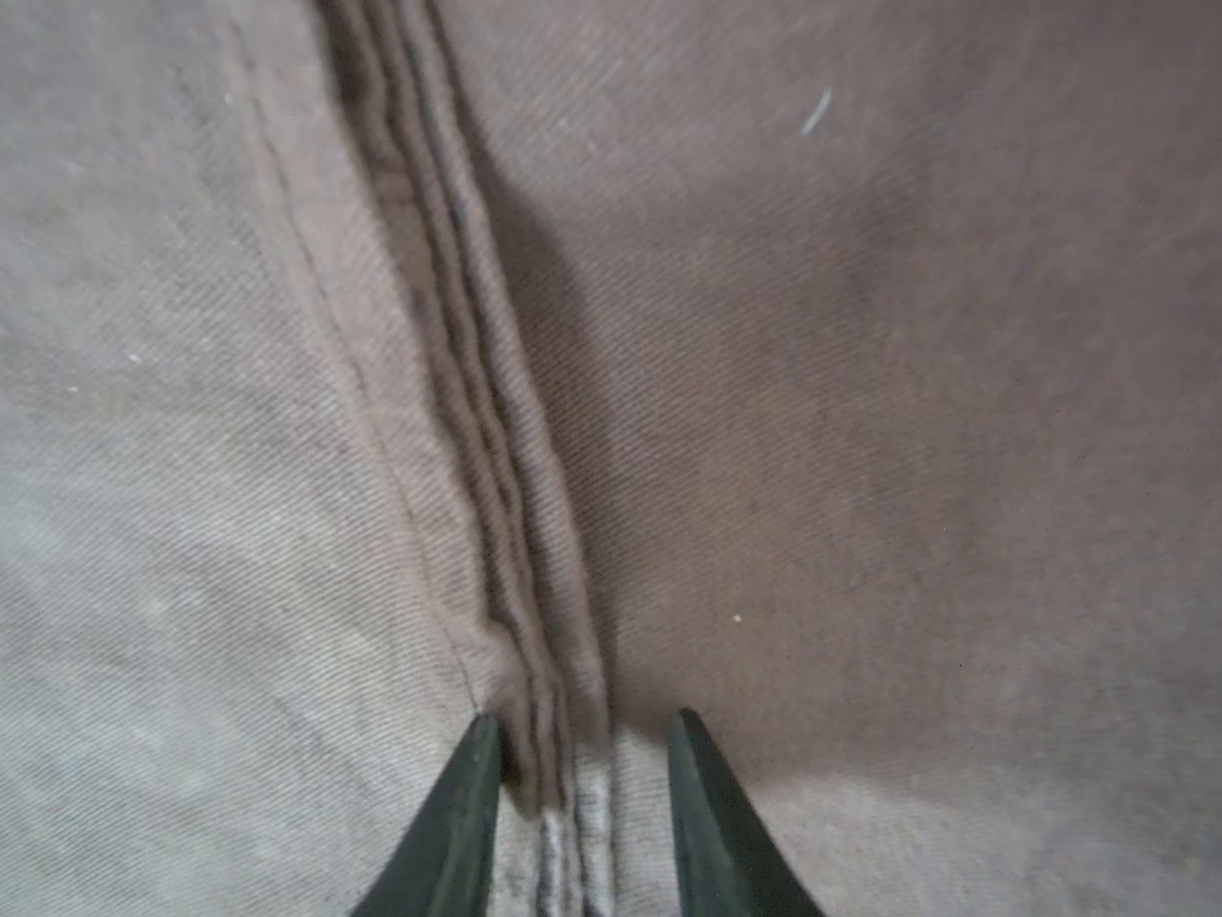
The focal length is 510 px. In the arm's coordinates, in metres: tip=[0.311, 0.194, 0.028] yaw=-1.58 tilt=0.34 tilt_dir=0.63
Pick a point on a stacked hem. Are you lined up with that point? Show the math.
Stacked hem: at (486, 444)
Going straight down, the gripper lands at: (574, 740)
Error right in the image ≈ -0.013 m
Error up in the image ≈ 0.052 m
Image right, in the arm's axes = (cos(yaw), sin(yaw)) = (cos(-1.58), sin(-1.58)) = (-0.009, -1.000)
Image up, in the arm's axes = (-sin(yaw), cos(yaw)) = (1.000, -0.009)
Move = error right × image right + error up × image up = -0.013 × (-0.009, -1.000) + 0.052 × (1.000, -0.009) = (0.052, 0.013) m
New position = tip + move = (0.311, 0.194) + (0.052, 0.013) = (0.363, 0.207) m
Length of the move = √(0.052² + 0.013²) = 0.054 m
Lined up (within 0.02 m)? 0.054 ≥ 0.02, so no
